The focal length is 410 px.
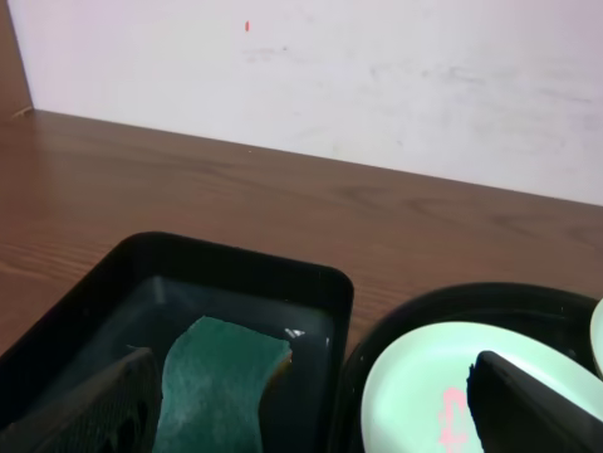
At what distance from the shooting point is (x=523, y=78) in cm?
50.1

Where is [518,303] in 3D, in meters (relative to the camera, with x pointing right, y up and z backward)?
(0.193, -0.069, -0.355)

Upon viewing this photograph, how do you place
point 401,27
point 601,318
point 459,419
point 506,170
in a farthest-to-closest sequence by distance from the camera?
point 506,170 > point 401,27 > point 601,318 > point 459,419

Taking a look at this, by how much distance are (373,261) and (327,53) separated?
28.8cm

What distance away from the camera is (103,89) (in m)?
0.617

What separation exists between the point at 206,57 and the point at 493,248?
441mm

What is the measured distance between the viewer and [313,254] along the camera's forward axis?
0.407 m

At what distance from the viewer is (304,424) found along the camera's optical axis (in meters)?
0.254

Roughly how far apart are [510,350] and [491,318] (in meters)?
0.051

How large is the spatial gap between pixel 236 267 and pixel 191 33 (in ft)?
1.211

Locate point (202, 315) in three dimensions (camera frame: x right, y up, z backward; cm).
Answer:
(-7.7, -7.0, -32.4)

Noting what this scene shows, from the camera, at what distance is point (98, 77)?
1.996ft

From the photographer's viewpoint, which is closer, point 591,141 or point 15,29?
point 591,141

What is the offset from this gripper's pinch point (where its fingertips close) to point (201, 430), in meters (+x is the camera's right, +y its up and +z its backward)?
(-0.055, -0.073, -0.119)

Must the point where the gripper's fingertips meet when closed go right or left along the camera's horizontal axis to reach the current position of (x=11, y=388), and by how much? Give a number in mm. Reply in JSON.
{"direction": "left", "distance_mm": 167}

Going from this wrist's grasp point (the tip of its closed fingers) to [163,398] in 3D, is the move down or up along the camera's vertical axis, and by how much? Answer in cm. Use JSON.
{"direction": "down", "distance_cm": 6.4}

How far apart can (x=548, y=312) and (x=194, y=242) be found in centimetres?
31.4

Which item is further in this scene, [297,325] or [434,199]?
[434,199]

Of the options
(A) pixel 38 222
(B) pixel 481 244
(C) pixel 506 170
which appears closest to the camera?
(A) pixel 38 222

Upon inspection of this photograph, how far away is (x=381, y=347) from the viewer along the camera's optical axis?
0.283 metres

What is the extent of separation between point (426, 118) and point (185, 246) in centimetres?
37.4

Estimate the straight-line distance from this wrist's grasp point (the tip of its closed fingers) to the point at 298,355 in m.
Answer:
0.212

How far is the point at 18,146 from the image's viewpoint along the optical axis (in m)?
0.550

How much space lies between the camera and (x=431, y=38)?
496 millimetres

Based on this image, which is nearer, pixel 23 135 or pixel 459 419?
pixel 459 419

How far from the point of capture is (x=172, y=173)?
20.69 inches

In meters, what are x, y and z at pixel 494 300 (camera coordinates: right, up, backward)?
(0.170, -0.065, -0.353)
